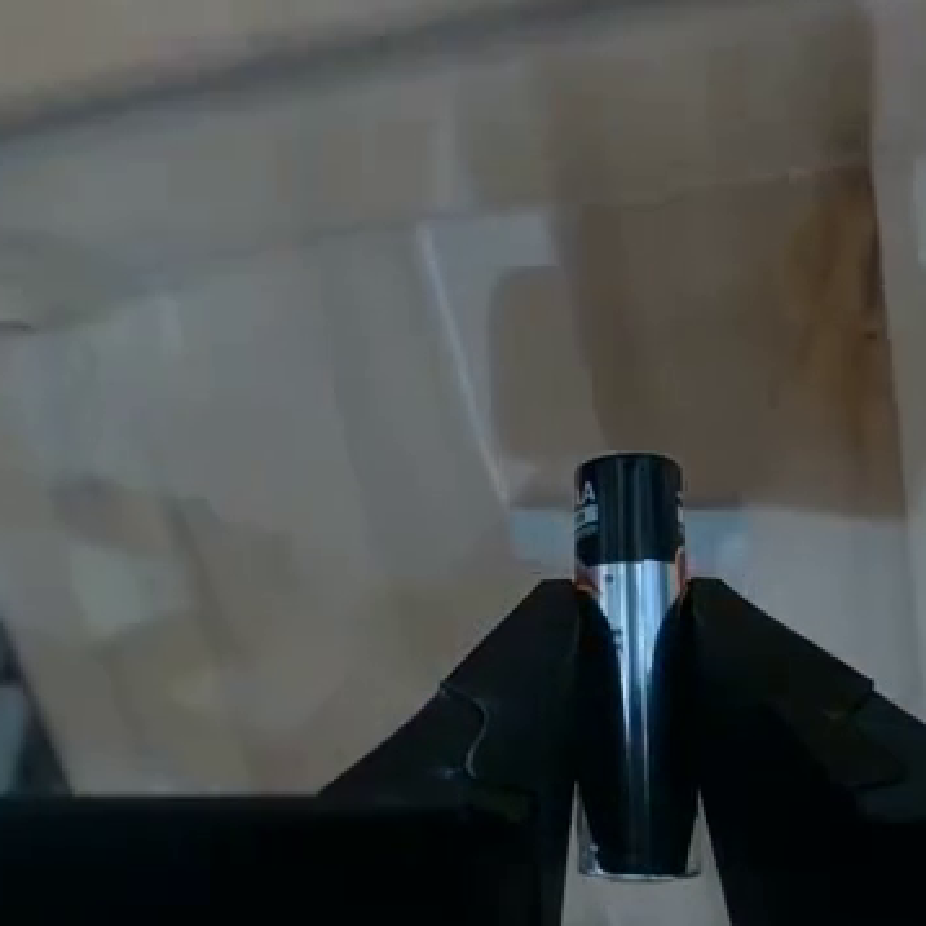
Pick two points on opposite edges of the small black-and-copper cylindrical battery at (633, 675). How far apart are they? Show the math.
Actual span ≈ 4.4 cm
Opposite edges: (626, 453), (640, 877)
Apparent span = √((640 − 626)² + (877 − 453)²) = 424 px
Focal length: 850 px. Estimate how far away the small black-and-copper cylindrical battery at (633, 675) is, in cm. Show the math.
Distance from the camera = focal length × actual span / apparent span = 850 × 4.4 / 424 = 8.8 cm
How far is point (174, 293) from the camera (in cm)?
15.2
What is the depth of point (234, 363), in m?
0.153
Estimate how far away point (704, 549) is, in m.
0.139
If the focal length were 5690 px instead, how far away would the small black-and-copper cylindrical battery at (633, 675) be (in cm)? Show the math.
Distance from the camera = focal length × actual span / apparent span = 5690 × 4.4 / 424 = 59.0 cm
